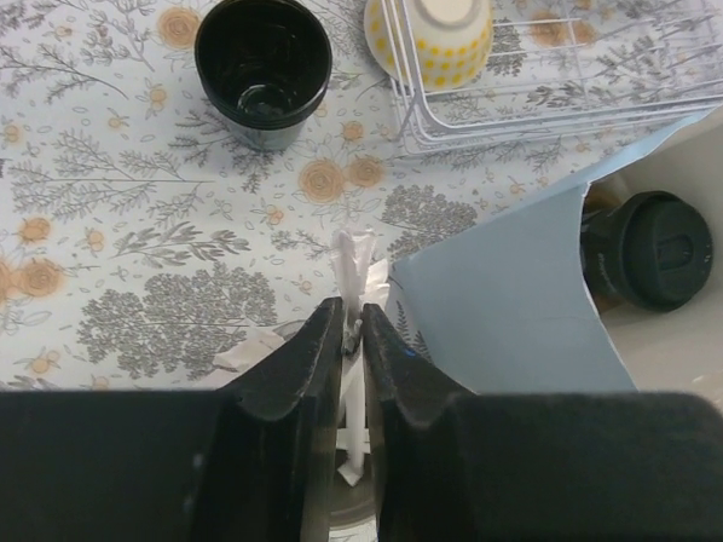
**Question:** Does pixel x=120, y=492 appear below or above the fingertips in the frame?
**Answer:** below

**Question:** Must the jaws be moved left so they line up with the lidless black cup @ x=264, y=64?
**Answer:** yes

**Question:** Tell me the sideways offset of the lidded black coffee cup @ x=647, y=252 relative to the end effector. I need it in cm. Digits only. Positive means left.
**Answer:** -20.1

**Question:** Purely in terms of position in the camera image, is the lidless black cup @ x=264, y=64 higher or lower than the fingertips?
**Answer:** higher

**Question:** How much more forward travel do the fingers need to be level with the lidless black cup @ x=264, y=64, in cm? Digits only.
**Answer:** 27.2

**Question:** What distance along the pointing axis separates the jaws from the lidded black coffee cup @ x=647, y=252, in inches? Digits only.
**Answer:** 5.0

